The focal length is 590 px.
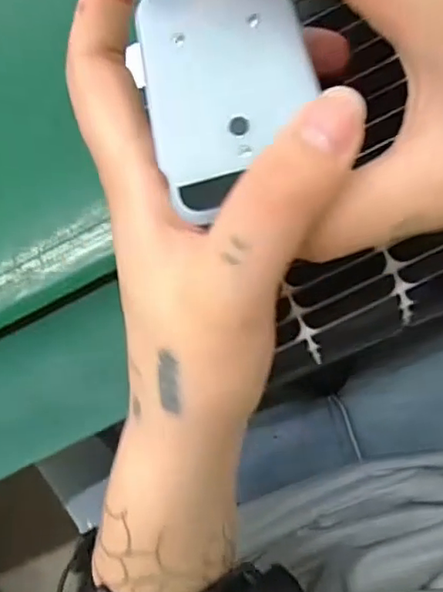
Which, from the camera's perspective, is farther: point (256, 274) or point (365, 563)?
point (365, 563)

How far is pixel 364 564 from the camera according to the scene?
1.015 feet

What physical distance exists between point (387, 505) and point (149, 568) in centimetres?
19.7

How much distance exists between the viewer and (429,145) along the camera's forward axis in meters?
0.151

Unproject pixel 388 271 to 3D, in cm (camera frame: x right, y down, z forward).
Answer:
(6.4, -0.9, 22.3)

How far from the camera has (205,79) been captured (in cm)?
16.0

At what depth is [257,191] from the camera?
0.139 meters

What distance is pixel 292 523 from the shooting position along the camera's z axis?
0.363 meters

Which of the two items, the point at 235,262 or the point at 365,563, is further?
the point at 365,563

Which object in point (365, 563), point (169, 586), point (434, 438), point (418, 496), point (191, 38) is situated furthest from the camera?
point (434, 438)

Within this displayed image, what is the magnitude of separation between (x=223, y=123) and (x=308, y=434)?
288mm

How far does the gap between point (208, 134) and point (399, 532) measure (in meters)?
0.265

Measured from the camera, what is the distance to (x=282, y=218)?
141mm

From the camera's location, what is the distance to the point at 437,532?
319mm

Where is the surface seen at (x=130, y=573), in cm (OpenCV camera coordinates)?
(-3.3, 10.0, 20.9)

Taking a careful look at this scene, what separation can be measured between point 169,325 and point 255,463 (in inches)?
10.04

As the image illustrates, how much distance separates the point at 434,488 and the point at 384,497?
3.0 cm

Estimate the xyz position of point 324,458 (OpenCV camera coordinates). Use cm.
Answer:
(6.9, 10.8, 38.5)

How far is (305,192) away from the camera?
141 mm

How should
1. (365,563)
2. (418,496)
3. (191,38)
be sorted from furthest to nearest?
(418,496) > (365,563) > (191,38)

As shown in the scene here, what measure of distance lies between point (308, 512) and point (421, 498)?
7.0cm

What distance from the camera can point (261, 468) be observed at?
386 millimetres

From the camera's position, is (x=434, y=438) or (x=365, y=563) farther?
(x=434, y=438)
